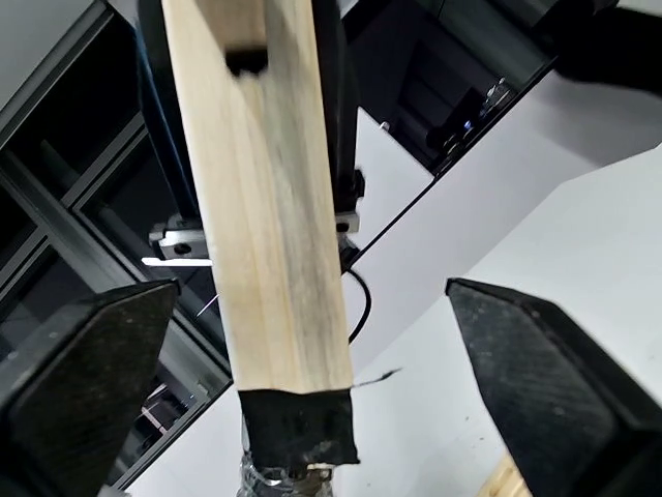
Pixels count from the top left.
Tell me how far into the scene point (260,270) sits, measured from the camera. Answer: About 83 millimeters.
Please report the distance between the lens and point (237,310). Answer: About 87 millimeters.
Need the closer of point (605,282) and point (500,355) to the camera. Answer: Point (500,355).
